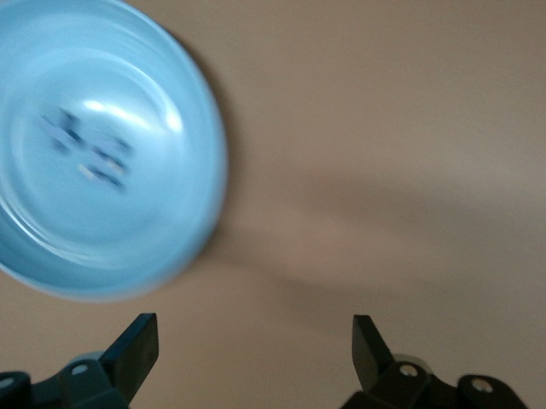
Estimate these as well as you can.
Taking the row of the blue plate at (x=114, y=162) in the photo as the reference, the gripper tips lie below it.
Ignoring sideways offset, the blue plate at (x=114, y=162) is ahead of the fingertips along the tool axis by 0.073 m.
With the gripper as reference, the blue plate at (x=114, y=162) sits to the left.
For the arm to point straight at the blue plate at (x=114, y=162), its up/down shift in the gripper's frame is 0.088 m up.
